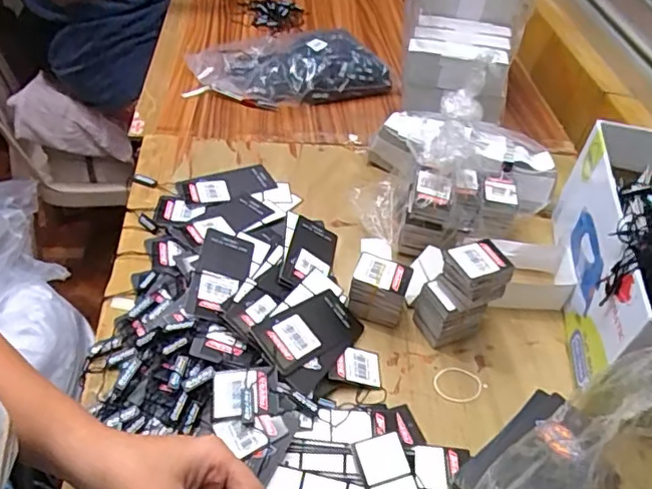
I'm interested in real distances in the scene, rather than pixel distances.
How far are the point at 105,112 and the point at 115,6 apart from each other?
220mm

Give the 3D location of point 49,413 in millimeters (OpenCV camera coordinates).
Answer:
(-160, 98, 335)

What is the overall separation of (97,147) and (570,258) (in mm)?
1030

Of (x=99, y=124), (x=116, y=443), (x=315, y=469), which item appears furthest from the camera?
(x=99, y=124)

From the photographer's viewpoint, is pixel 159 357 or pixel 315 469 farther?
pixel 159 357

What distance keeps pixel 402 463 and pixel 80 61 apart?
3.319 ft

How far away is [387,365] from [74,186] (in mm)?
1067

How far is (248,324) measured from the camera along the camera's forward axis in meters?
0.492

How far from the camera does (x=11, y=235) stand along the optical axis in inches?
43.50

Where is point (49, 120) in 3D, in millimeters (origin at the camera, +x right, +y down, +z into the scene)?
(-587, -263, 1230)

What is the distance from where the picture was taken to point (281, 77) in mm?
820

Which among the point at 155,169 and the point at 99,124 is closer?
the point at 155,169

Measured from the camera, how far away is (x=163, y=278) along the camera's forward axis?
1.805ft

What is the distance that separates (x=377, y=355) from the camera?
20.80 inches

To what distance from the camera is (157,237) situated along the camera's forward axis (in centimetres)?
59.6

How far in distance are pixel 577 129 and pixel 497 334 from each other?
496mm

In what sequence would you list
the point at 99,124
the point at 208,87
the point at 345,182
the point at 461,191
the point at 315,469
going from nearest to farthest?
the point at 315,469 → the point at 461,191 → the point at 345,182 → the point at 208,87 → the point at 99,124

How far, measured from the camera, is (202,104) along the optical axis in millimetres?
820

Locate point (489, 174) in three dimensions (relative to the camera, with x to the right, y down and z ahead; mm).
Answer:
(183, -78, 650)

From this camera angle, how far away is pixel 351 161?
73.7cm

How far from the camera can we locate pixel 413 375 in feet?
1.706

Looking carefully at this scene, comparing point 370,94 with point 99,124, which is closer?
point 370,94

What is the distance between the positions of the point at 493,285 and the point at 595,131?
236 millimetres
